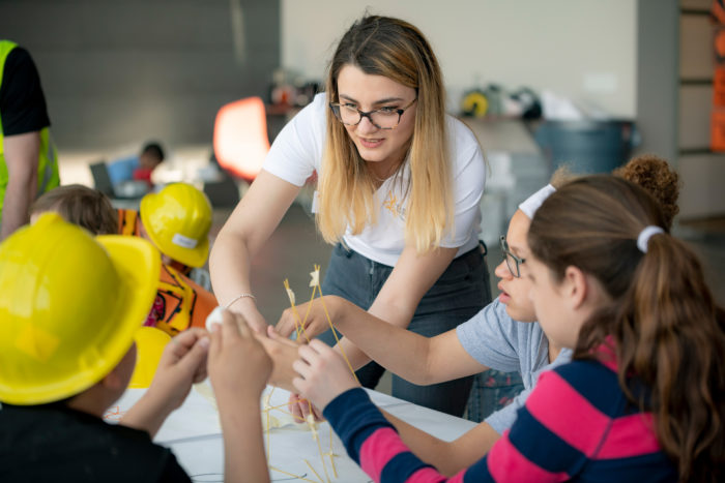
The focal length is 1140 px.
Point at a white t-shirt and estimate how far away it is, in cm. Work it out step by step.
Location: (389, 194)
Opposite edges: (271, 147), (479, 215)
Size in the image = sqrt((479 - 271)^2 + (215 - 147)^2) = 219 px
True size ≈ 44.8 cm
Distance from the camera = focal length * true size / size in the image = 1140 * 44.8 / 219 = 233.2 cm
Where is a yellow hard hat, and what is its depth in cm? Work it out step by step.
Location: (178, 222)
Opposite edges: (162, 189), (200, 266)
Size in the image = sqrt((200 - 162)^2 + (266 - 189)^2) = 86 px
True size ≈ 21.3 cm
Distance from the camera = focal length * true size / size in the image = 1140 * 21.3 / 86 = 282.3 cm
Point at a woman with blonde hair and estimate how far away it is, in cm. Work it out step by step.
Location: (375, 199)
Opposite edges: (363, 19), (394, 394)
Size in the image = sqrt((394 - 363)^2 + (394 - 19)^2) = 376 px
True size ≈ 75.9 cm
Distance from the camera = focal length * true size / size in the image = 1140 * 75.9 / 376 = 230.1 cm
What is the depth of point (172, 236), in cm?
281.1
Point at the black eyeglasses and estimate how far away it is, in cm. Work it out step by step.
Location: (372, 116)
Opposite edges: (332, 113), (402, 115)
Size in the image = sqrt((402 - 332)^2 + (115 - 113)^2) = 70 px
True size ≈ 13.4 cm
Distance from the camera = focal length * true size / size in the image = 1140 * 13.4 / 70 = 218.2 cm
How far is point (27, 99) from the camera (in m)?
2.869
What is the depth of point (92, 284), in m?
1.572
